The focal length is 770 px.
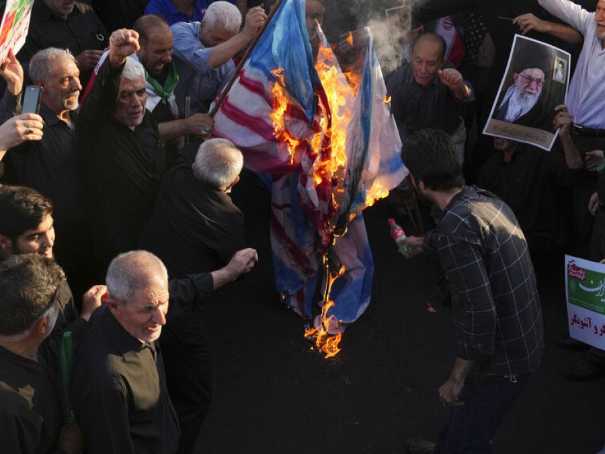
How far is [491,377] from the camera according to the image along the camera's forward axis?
388cm

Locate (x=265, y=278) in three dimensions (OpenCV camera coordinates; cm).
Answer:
(-31, 43, 644)

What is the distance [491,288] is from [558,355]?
220cm

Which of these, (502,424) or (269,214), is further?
(269,214)

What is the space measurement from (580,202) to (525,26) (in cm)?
150

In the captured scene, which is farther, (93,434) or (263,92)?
(263,92)

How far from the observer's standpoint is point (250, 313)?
6.02 metres

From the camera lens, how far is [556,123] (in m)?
5.63

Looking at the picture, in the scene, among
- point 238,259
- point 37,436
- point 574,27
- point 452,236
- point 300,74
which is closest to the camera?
point 37,436

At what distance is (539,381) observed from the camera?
530 centimetres

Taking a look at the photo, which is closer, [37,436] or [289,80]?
[37,436]

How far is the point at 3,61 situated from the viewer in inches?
158

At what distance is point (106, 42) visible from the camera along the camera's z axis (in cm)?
661

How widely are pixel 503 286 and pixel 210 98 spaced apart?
10.9ft

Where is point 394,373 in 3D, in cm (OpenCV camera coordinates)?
(65, 102, 536)

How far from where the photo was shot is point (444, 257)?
11.9 feet

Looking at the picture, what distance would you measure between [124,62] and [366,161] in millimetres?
1808

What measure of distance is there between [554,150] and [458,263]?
2865mm

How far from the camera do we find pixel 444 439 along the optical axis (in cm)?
420

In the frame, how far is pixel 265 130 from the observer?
5.39m

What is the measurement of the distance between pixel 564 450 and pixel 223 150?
2.76m

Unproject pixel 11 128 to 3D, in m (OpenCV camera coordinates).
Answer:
(-1.49, -0.51, 4.02)

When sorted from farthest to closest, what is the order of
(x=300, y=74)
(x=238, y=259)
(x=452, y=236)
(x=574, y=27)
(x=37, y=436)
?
1. (x=574, y=27)
2. (x=300, y=74)
3. (x=238, y=259)
4. (x=452, y=236)
5. (x=37, y=436)
